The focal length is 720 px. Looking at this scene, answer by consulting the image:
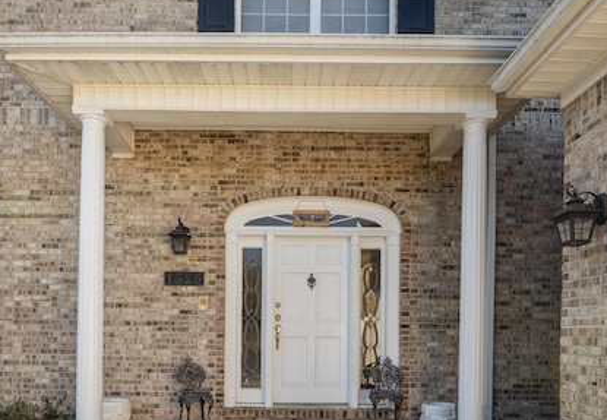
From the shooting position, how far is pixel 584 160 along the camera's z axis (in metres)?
5.29

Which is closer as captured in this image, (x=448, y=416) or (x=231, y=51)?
(x=231, y=51)

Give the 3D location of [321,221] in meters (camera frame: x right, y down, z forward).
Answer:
(0.20, 0.13, 8.08)

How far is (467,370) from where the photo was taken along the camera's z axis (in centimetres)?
646

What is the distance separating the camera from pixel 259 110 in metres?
6.52

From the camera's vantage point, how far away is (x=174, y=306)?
8.00 m

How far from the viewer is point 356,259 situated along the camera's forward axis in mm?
8084

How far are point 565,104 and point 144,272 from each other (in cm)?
474

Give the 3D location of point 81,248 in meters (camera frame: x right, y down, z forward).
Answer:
(-2.02, 0.35, 6.59)

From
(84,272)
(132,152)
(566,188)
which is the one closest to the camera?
(566,188)

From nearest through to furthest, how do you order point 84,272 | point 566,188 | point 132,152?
1. point 566,188
2. point 84,272
3. point 132,152

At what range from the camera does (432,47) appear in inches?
229

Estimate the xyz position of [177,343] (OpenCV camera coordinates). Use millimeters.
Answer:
(-1384, 1466, 7973)

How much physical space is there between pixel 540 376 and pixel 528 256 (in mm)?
1339

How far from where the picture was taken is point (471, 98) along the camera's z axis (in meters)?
6.46

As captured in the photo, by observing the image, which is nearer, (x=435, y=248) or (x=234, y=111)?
(x=234, y=111)

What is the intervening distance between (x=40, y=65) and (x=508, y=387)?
5.81 metres

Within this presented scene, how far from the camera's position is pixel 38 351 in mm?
8023

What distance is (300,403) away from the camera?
807cm

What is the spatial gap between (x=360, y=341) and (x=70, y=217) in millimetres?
3521

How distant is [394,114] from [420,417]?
10.6 ft

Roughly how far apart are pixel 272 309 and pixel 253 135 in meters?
1.96

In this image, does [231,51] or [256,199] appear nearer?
[231,51]
